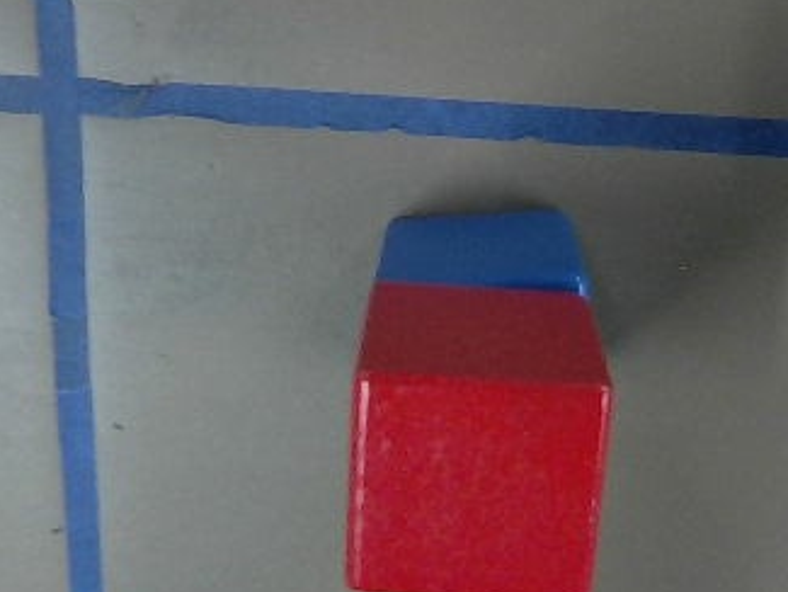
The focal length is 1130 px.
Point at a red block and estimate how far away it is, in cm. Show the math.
Position in the image: (481, 384)
Opposite edges: (351, 435), (605, 451)
Size in the image = √((605 - 351)² + (451 - 435)²) = 255 px
Physical size ≈ 5.1 cm
Depth = focal length × physical size / size in the image = 1130 × 5.1 / 255 = 22.6 cm
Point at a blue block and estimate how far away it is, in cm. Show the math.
Position in the image: (512, 251)
Opposite edges: (386, 239), (580, 253)
Size in the image = √((580 - 386)² + (253 - 239)²) = 195 px
Physical size ≈ 5.3 cm
Depth = focal length × physical size / size in the image = 1130 × 5.3 / 195 = 30.7 cm
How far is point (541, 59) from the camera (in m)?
0.32
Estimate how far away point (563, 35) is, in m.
0.32
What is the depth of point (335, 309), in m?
0.34
